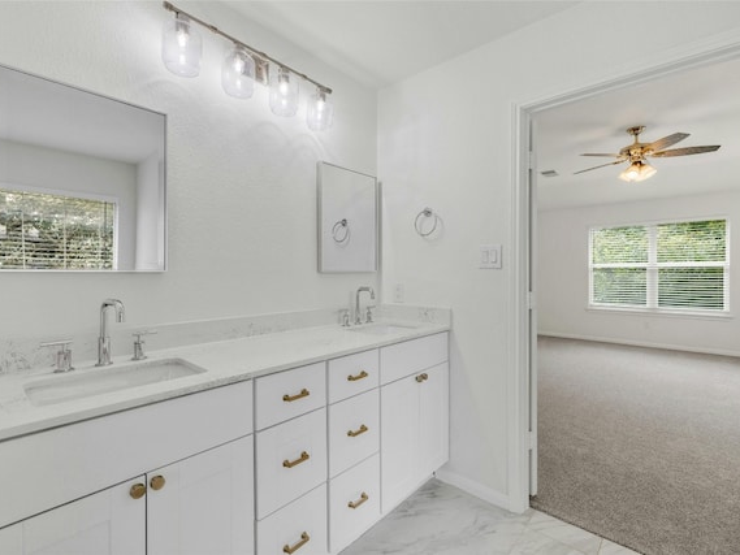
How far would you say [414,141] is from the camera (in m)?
2.49

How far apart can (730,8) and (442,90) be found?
51.1 inches

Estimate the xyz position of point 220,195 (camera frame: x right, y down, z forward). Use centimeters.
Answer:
(-71, -39, 185)

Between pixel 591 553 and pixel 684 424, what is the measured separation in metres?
2.08

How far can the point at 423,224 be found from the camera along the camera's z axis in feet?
8.03

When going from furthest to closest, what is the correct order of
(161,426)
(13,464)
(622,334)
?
(622,334), (161,426), (13,464)

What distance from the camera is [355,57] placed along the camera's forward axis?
7.53 ft

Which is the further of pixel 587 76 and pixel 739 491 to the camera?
pixel 739 491

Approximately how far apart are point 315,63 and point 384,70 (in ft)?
1.46

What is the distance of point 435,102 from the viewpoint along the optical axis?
2374mm

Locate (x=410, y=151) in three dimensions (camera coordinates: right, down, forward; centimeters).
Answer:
(27, -83, 251)

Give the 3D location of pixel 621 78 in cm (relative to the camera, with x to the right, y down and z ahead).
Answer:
(113, -89, 170)

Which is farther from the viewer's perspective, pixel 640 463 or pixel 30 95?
pixel 640 463

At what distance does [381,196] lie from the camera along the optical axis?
2.67 m

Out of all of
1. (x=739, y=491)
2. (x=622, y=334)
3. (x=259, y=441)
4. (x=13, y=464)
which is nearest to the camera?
(x=13, y=464)

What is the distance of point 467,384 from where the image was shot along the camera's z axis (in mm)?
2223

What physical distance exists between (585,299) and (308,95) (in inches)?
249

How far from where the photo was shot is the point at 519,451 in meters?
2.02

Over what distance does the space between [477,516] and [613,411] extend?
210 cm

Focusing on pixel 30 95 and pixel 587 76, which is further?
pixel 587 76

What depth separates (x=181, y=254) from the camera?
171 centimetres

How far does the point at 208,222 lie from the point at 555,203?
6.38 meters

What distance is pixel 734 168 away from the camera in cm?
483
